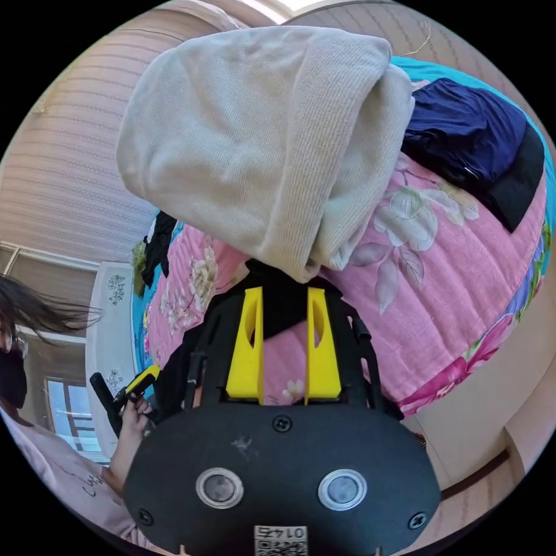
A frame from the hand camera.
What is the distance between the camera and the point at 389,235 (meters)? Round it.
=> ~0.16 meters
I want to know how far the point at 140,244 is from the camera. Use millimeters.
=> ~1019 millimeters
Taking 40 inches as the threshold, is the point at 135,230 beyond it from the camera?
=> yes
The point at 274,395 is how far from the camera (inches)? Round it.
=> ~9 inches
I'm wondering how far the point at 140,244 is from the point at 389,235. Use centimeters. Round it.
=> ~143 centimeters
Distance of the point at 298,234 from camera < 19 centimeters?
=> yes
